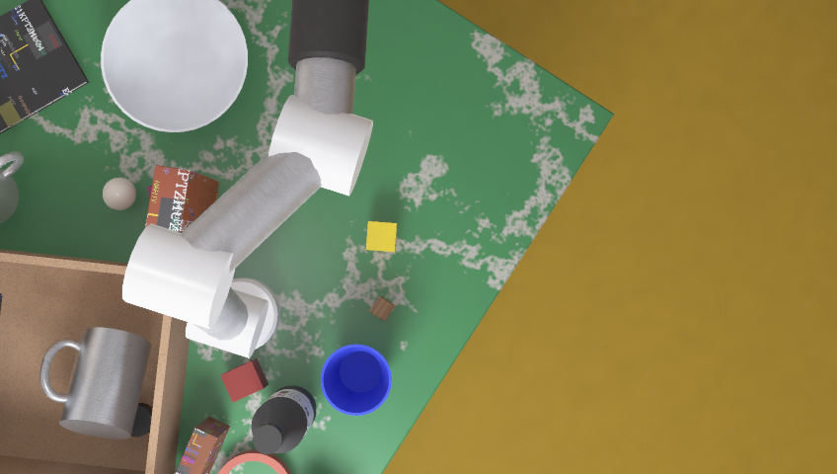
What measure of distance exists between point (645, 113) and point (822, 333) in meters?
0.504

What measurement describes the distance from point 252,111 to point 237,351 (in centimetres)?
31.8

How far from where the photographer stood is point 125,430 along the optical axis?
129.5 centimetres

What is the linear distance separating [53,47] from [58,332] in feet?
1.144

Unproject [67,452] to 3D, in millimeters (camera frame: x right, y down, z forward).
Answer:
(-430, 264, 1387)

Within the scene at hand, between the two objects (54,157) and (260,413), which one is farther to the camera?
(54,157)

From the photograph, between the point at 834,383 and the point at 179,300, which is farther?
the point at 834,383

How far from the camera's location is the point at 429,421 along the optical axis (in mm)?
2014

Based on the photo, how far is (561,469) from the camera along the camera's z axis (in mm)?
2013

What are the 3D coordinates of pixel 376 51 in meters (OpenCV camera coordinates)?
(-0.052, -0.229, 1.400)

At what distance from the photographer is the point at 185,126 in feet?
4.467

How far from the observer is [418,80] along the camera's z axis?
1.400 metres

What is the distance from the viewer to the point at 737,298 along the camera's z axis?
6.624ft

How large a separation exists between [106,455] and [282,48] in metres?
0.545

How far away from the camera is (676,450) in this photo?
2.013 meters

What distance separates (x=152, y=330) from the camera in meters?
1.390

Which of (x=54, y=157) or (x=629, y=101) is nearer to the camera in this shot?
(x=54, y=157)
